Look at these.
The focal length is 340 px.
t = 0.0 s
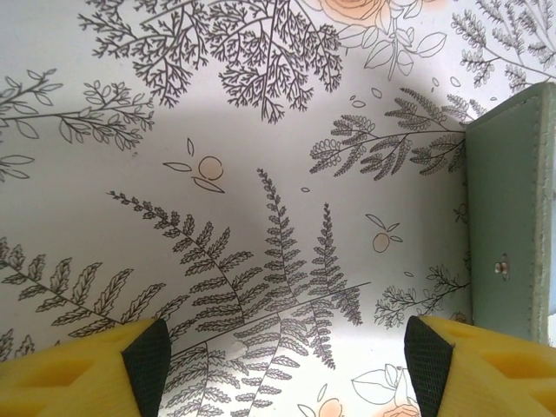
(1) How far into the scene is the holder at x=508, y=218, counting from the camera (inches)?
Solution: approximately 5 in
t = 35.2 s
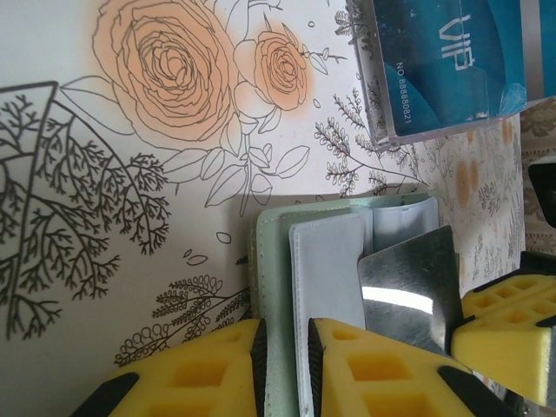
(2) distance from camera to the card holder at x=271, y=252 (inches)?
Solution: approximately 4 in
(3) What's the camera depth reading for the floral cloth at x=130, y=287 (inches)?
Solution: approximately 3 in
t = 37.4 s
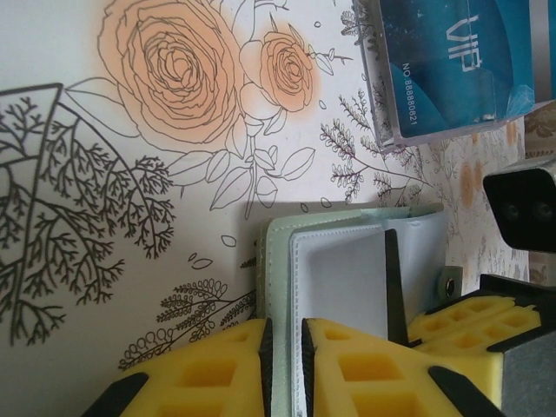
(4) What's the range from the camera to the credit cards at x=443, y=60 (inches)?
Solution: approximately 6 in
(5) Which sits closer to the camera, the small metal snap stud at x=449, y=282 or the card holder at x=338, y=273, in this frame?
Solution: the card holder
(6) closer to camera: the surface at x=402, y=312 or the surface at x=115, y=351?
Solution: the surface at x=115, y=351
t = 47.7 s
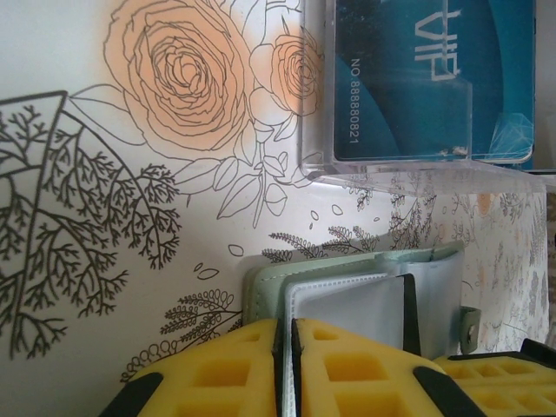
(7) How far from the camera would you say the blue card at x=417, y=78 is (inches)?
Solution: approximately 4 in
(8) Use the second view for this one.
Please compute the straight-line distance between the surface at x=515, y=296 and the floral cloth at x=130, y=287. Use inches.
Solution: approximately 7 in
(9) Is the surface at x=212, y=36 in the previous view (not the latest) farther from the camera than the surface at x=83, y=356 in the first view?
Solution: yep
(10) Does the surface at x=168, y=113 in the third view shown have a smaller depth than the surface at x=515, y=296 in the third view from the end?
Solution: yep
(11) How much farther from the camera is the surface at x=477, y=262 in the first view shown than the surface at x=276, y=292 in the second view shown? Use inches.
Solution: 2 in
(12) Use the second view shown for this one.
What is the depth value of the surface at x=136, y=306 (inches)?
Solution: approximately 3 in
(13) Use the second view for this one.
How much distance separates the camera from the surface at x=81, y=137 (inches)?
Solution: approximately 3 in
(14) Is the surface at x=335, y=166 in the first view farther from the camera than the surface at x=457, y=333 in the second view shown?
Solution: nope
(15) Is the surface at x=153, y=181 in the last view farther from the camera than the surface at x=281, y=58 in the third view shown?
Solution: nope
